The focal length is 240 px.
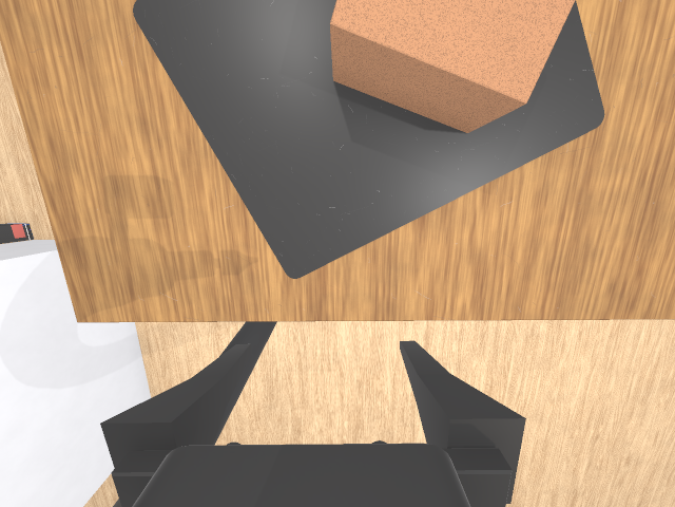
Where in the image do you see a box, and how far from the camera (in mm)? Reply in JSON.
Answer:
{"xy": [446, 54], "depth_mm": 187}

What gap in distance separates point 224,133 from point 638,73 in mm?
473

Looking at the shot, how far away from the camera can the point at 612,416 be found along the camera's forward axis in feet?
3.783

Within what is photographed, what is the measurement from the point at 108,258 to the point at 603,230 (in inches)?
25.48

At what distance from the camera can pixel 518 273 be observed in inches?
12.74

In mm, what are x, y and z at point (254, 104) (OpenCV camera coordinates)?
(-95, -172, 280)

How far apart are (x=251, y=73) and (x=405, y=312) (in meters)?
0.348

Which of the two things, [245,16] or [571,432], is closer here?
[245,16]

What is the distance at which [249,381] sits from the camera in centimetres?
113.2

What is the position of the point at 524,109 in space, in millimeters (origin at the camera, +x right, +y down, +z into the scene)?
(214, -165, 278)

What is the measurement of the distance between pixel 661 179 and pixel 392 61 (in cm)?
36.6

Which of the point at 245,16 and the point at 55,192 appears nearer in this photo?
the point at 245,16

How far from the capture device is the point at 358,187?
0.300 meters

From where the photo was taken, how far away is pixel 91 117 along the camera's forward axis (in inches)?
11.31

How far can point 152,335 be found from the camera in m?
1.084

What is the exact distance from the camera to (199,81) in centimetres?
27.6

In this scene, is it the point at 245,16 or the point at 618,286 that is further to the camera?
the point at 618,286

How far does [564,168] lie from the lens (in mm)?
294
